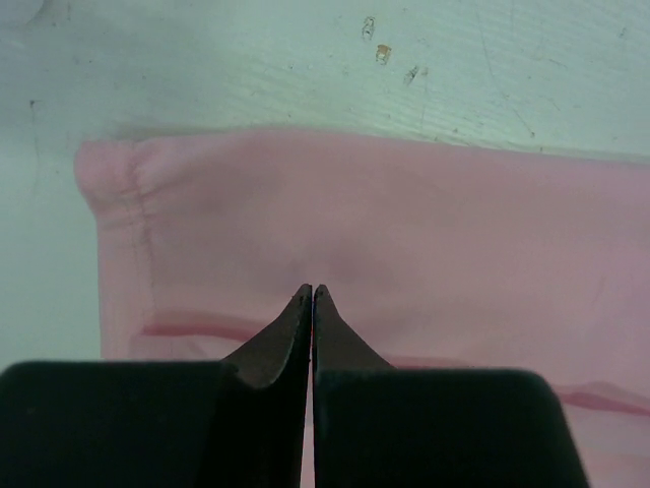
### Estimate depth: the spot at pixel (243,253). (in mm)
174 mm

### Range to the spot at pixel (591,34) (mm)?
148 mm

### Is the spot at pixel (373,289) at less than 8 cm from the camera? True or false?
false

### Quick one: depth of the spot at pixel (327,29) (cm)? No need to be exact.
15 cm

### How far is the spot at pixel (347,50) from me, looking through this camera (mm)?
152 mm

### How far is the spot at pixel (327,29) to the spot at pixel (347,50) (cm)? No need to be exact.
1 cm

